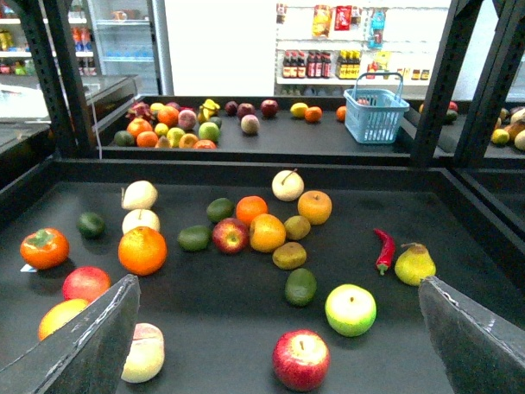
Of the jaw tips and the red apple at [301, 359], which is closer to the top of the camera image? the jaw tips
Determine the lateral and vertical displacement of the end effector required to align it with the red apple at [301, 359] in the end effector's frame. 6.6 cm to the right, then 35.4 cm down
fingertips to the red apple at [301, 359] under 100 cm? yes
